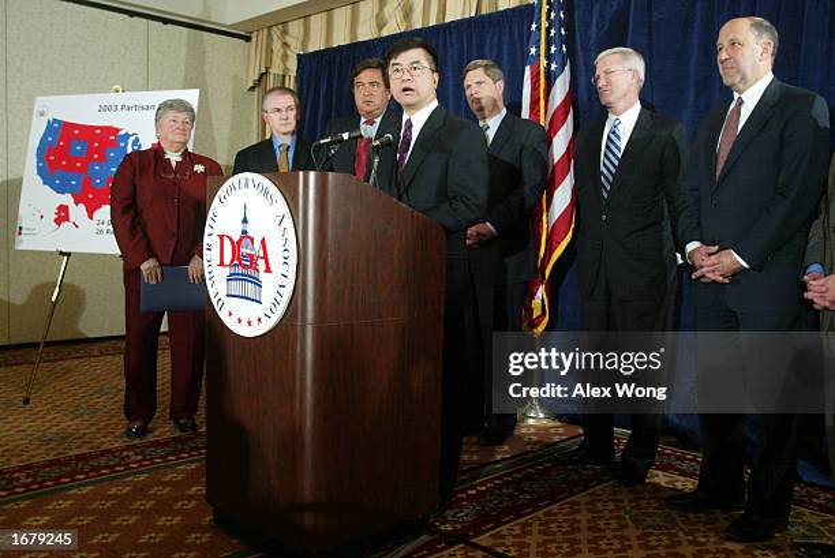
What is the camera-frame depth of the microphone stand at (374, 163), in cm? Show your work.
Edges: (377, 140), (372, 185)
True span across the line of sight ≈ 12.1 cm
Span in the image = √((377 - 372)² + (185 - 140)²) = 45 px
Focal length ≈ 730 px
Distance = focal length × true span / span in the image = 730 × 12.1 / 45 = 196.3 cm
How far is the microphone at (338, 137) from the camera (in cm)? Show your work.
Edges: (315, 145), (361, 131)
True span across the line of sight ≈ 12.5 cm
Span in the image = √((361 - 315)² + (145 - 131)²) = 48 px
Distance = focal length × true span / span in the image = 730 × 12.5 / 48 = 190.1 cm
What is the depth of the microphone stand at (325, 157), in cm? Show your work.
Edges: (311, 151), (338, 151)
True span across the line of sight ≈ 7.3 cm
Span in the image = 338 - 311 = 27 px
Distance = focal length × true span / span in the image = 730 × 7.3 / 27 = 197.4 cm
